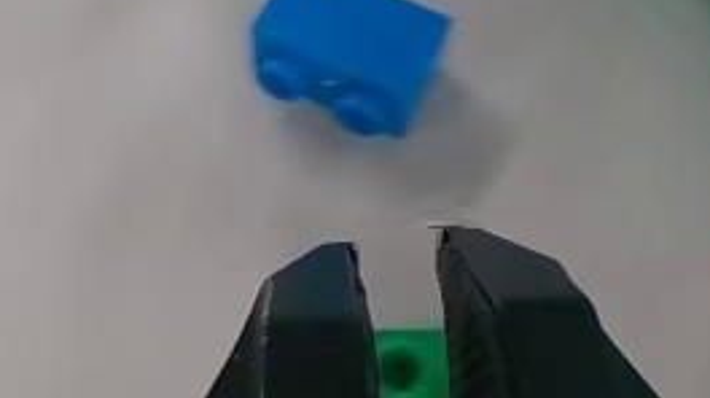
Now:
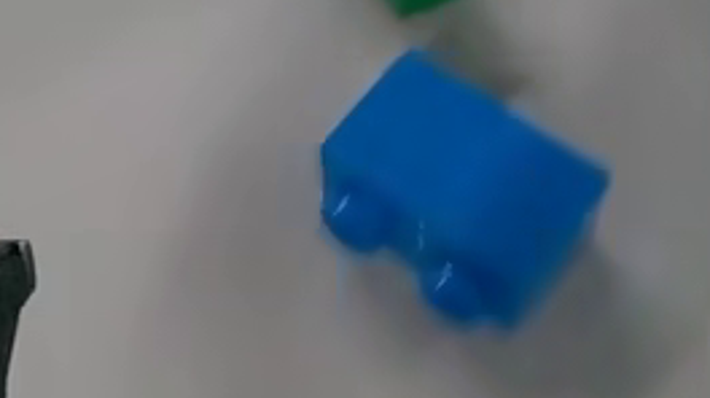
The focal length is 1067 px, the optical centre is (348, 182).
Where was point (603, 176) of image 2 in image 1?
[448, 20]
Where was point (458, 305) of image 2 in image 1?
[363, 126]
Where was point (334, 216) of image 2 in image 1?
[268, 76]
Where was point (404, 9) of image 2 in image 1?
out of view
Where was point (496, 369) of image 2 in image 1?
[393, 162]
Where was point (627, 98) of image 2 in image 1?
out of view
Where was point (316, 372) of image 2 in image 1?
[267, 182]
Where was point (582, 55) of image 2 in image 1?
out of view
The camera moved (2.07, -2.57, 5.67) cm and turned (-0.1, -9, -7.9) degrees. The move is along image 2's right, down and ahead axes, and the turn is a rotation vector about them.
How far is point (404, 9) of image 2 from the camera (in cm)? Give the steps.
Same point in image 1: out of view, so can't triangulate
Depth by eye ≈ 16.7 cm
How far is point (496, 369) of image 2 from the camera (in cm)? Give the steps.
Same point in image 1: (393, 162)
Lens distortion: small
Without the rotation = (393, 162) rotated by (0.1, 9, 7.9) degrees = (565, 178)
Shift in y = 178 - 369 = -191 px
Pixels from centre = 178 - 182 = -4 px
Depth = (focal length * move down - pixels from centre * move ahead) / shift = (1067 * (-2.57) - (-4) * 5.67) / (-191) = (-2742.19 - (-22.68)) / (-191) = -2719.51 / (-191) = 14.2 cm
